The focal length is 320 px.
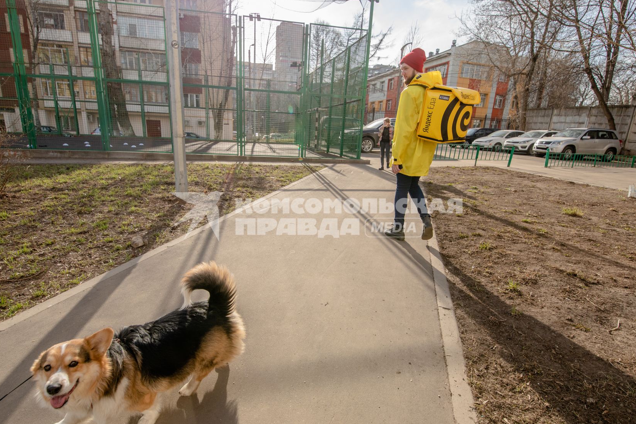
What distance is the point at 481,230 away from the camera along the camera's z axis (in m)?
5.72

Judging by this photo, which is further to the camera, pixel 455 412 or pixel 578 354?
pixel 578 354

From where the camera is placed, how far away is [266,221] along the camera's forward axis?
18.4 feet

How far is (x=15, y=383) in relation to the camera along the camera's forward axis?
2198 millimetres

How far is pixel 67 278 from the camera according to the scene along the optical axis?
3.53 meters

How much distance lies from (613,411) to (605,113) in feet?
97.5

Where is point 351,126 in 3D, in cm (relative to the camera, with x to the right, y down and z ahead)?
(139, -357, 1340)

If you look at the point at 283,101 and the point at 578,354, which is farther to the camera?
the point at 283,101

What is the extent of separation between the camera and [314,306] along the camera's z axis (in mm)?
3314

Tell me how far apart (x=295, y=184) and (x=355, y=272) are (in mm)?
4753

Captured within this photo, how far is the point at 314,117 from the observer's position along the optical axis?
17.1 meters

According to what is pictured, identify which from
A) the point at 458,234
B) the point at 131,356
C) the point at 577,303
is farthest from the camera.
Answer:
the point at 458,234

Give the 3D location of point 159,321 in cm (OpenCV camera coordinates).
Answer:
(-107, 74, 213)

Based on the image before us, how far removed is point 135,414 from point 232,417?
64 centimetres

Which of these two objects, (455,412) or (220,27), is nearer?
(455,412)

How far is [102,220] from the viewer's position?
5.09m

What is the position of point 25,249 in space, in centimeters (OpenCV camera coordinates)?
(-371, 47, 401)

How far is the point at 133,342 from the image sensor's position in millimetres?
1940

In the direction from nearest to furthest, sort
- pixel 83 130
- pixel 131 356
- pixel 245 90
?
pixel 131 356 → pixel 245 90 → pixel 83 130

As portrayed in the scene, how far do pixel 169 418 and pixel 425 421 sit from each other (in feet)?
5.44

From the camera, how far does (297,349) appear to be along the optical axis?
8.77 ft

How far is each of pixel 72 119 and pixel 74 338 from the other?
1642 centimetres

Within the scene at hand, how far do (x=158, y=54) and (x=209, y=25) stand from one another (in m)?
3.39
